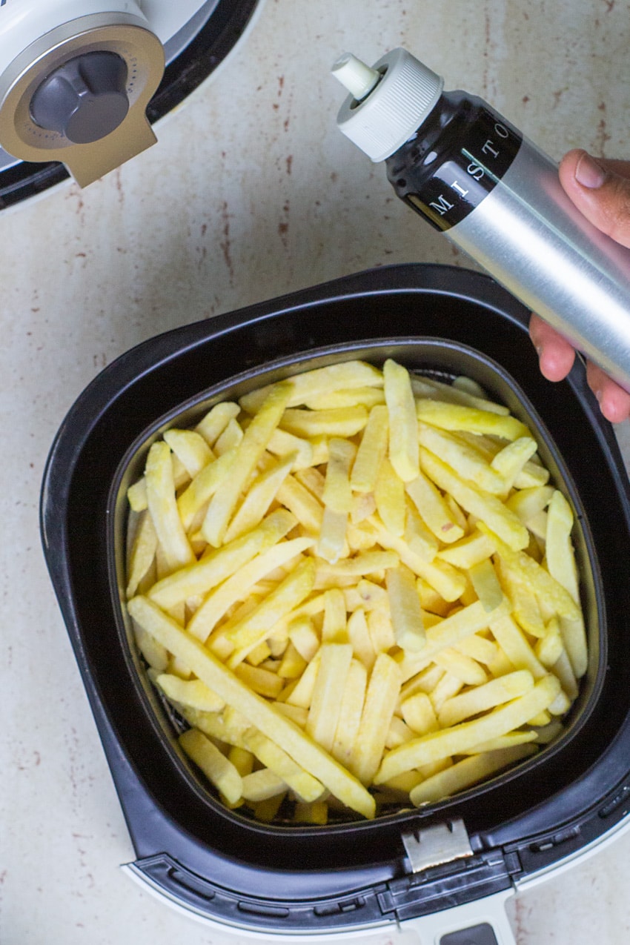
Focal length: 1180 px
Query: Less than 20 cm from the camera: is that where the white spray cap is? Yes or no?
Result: no
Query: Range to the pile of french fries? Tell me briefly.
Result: 54.4 cm, roughly.
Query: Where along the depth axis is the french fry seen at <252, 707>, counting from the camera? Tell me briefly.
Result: Depth: 51.5 cm.
